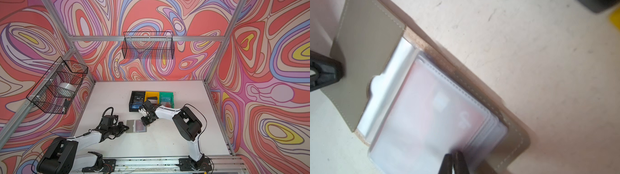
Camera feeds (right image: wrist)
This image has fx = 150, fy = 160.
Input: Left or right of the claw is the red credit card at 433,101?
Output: Left, judging by the image.
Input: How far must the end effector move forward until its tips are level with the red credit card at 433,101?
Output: Approximately 1.4 cm.
